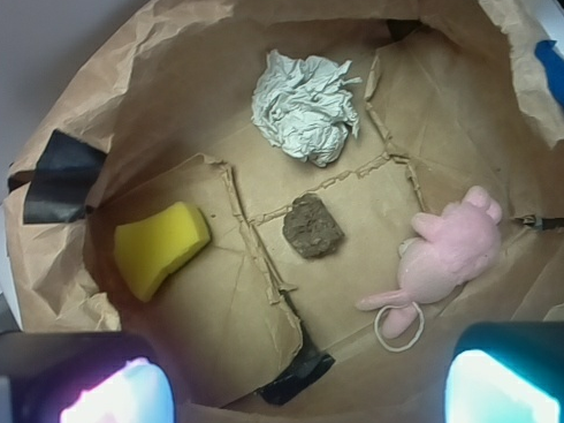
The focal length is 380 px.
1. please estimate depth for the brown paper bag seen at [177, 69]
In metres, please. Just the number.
0.218
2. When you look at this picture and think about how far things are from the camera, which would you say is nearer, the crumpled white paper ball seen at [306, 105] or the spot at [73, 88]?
spot at [73, 88]
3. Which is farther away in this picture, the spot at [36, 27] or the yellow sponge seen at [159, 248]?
yellow sponge seen at [159, 248]
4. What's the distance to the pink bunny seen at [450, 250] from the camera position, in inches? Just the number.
7.9
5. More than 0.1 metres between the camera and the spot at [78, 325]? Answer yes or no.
Yes.
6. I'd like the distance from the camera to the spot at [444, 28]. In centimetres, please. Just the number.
20.8
